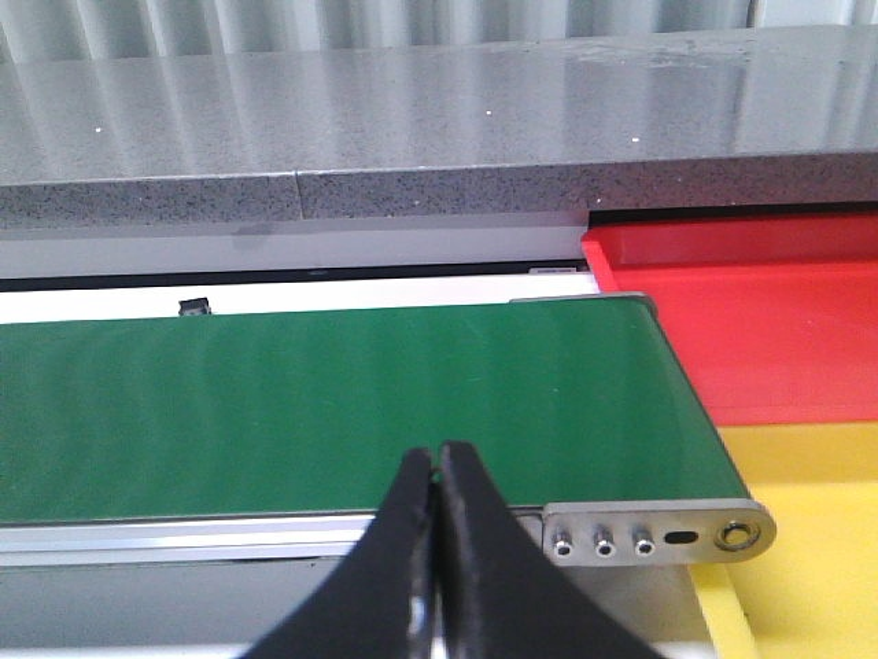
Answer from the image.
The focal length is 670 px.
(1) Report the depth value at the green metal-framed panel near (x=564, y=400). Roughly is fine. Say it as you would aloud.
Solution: two hundred ninety-three millimetres
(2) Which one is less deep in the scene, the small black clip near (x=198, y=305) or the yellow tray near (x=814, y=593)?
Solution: the yellow tray
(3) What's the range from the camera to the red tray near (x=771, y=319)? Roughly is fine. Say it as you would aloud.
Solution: four hundred sixty-six millimetres
